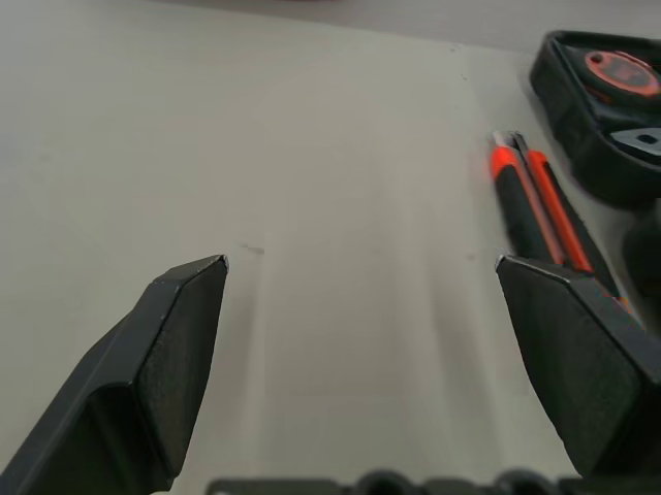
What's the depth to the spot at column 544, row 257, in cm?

17.2 cm

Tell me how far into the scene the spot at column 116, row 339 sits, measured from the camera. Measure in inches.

2.5 in

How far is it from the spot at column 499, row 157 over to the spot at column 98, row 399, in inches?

8.8 in

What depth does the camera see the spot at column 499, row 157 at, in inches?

8.9 in

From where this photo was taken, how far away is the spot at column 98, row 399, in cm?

5.7 cm

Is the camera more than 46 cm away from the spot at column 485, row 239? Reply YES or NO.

NO

